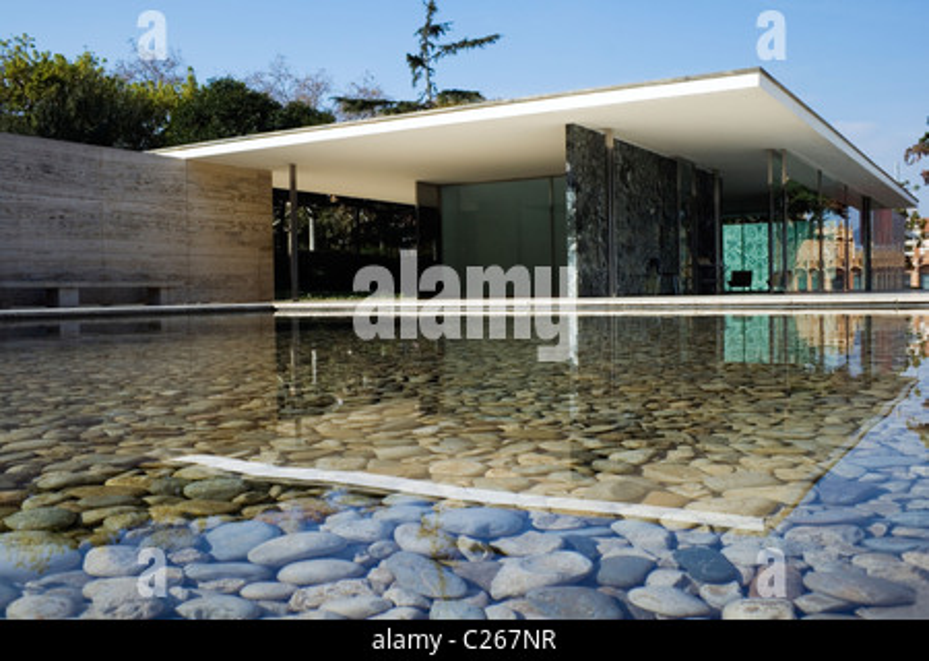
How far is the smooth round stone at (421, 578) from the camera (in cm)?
152.6
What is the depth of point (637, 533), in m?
1.745
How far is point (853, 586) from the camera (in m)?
1.428
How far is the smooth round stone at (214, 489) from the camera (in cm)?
219.5
